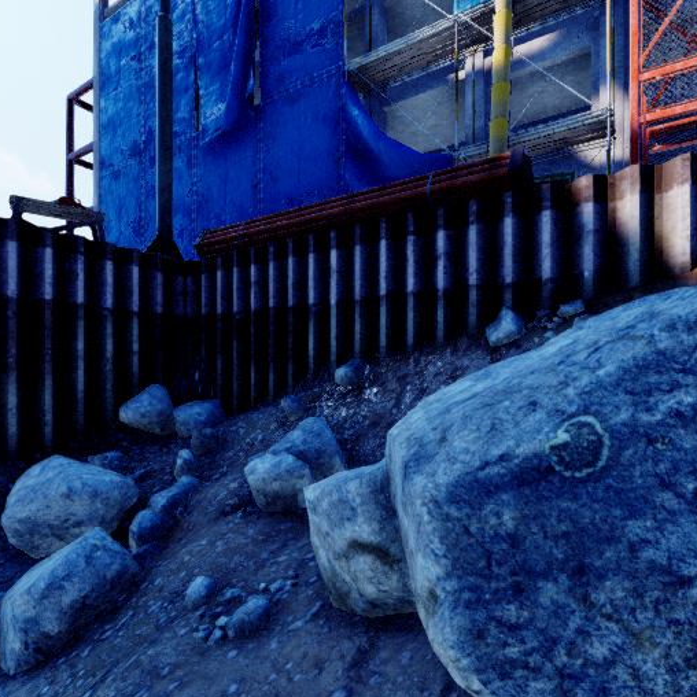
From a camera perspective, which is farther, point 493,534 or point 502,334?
point 502,334

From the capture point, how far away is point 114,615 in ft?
11.9

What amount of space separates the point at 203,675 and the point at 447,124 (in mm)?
19586

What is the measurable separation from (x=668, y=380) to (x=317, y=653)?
6.18 ft

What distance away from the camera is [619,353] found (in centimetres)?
108

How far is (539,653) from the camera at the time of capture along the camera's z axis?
0.97 m

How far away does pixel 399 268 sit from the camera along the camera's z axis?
7118 millimetres

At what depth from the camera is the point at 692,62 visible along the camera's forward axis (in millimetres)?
8880

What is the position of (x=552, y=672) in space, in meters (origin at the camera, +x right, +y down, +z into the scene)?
(0.48, 0.76, 0.96)

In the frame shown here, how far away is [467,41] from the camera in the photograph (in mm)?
14265

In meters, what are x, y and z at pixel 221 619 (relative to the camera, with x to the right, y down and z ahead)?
(-0.77, 1.67, 2.67)

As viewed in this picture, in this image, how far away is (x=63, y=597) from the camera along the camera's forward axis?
359 centimetres

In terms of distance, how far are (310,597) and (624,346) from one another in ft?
7.54

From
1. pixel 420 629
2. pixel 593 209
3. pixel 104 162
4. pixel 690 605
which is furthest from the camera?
pixel 104 162

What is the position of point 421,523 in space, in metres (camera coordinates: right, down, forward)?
(0.20, 0.47, 1.13)

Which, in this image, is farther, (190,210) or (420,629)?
(190,210)

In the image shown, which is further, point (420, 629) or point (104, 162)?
point (104, 162)

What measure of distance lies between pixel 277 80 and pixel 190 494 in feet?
55.1

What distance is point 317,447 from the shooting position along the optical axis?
477cm

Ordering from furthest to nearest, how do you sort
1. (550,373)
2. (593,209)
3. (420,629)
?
1. (593,209)
2. (420,629)
3. (550,373)

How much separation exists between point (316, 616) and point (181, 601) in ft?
5.01

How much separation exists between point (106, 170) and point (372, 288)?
23034mm

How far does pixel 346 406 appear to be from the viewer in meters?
6.50
